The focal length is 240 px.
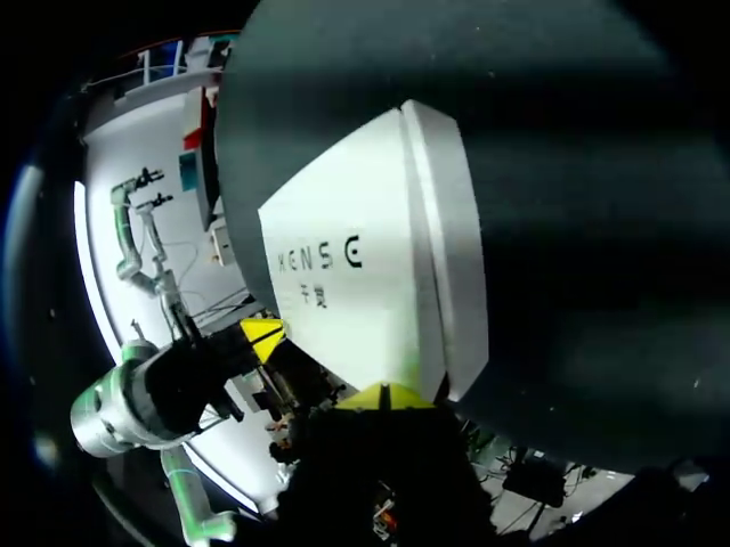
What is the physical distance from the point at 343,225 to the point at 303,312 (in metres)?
0.09

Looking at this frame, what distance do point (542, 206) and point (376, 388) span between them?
11.1 cm

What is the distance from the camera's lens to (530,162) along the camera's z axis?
79 millimetres

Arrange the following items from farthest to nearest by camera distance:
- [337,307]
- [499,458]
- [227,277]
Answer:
[227,277] → [499,458] → [337,307]

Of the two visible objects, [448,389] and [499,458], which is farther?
[499,458]

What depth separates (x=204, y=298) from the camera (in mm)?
2465

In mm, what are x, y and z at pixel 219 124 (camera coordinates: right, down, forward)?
(-452, -468, 430)

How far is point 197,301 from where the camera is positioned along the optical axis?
2.40 m

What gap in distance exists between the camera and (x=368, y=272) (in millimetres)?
104

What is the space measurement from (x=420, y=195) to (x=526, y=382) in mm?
125

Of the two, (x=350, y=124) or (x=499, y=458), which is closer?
(x=350, y=124)

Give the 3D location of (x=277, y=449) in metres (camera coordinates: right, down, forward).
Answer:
(-1.078, 1.656, 1.928)

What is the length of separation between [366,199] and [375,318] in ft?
0.17

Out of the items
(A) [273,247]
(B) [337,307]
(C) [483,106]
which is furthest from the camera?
(A) [273,247]

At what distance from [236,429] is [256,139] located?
360.9 cm

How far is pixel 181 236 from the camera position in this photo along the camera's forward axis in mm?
2099

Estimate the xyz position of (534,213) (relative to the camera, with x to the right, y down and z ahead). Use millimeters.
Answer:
(69, -35, 88)

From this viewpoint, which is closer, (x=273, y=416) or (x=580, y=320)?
(x=580, y=320)

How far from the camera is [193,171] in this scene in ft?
4.40

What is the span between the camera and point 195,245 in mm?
2264

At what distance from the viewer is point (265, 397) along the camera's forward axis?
8.689 feet

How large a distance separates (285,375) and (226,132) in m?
2.36

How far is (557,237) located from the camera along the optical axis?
8.4 cm
